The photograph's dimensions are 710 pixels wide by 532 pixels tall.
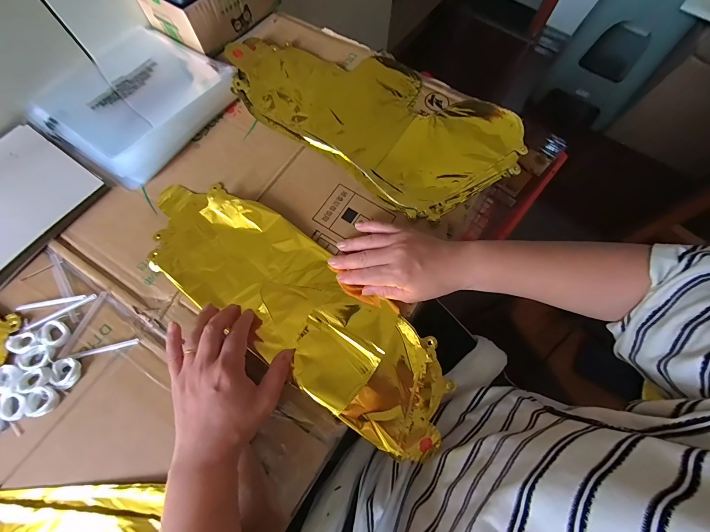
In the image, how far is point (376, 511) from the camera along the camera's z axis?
366 millimetres

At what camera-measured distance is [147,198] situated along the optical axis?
404 mm

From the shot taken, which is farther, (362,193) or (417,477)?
(362,193)

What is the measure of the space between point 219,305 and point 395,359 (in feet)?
0.700

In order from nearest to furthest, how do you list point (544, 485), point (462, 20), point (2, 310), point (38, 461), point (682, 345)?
point (544, 485), point (682, 345), point (38, 461), point (2, 310), point (462, 20)

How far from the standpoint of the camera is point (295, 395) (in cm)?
32.5

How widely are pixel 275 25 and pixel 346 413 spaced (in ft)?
2.045

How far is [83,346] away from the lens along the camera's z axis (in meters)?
0.337

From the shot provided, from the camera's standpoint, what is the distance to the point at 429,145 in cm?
43.4

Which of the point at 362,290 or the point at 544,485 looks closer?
the point at 544,485

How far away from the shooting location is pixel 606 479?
0.189 metres

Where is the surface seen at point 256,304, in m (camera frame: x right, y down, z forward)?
(-0.115, 0.045, 0.353)

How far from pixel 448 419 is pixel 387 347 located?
144 mm

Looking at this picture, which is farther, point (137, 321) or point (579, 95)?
point (579, 95)

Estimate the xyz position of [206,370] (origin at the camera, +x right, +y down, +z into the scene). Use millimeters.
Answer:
(-137, 97, 276)

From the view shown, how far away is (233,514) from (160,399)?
0.474 ft

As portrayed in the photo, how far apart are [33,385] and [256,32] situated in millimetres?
588

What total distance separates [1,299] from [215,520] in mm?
372

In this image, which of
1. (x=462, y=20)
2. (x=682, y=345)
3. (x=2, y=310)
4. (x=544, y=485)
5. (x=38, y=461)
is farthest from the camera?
(x=462, y=20)

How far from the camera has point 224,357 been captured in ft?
0.923

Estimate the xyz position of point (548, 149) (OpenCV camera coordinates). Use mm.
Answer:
(479, -288, 742)

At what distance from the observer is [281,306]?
1.162ft

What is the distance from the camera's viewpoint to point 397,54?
1373 mm
